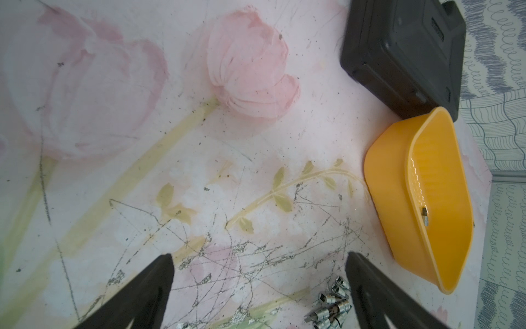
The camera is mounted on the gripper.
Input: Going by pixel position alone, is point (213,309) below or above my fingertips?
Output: Below.
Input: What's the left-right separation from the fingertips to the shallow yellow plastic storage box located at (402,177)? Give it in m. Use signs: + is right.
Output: 0.173
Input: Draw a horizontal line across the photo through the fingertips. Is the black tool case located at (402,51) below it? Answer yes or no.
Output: No.
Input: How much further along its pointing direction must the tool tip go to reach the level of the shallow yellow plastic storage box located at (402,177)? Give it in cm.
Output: 12.8
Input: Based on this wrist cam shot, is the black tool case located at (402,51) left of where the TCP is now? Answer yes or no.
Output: No.
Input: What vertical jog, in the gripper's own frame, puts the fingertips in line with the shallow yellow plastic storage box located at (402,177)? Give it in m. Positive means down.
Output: 0.030
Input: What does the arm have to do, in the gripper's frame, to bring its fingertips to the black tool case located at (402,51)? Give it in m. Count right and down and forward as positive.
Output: 0.170, -0.097, 0.188
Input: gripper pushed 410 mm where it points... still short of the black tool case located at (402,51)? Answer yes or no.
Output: No.
